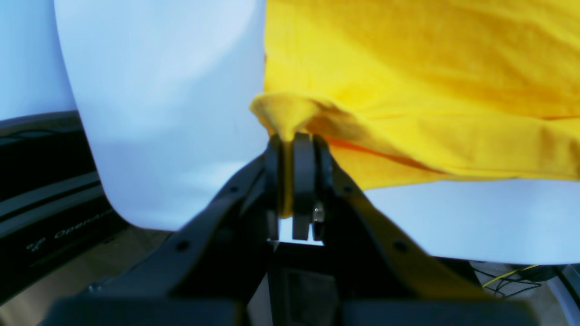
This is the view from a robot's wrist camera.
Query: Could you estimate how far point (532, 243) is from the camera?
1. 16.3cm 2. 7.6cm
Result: 1
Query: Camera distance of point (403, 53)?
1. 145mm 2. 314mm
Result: 1
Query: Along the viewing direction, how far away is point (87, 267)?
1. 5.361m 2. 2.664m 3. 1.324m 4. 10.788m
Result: 3
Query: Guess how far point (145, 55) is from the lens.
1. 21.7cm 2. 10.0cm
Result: 1
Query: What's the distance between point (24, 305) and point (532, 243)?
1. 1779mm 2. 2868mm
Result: 1
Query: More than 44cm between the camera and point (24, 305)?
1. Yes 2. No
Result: 1
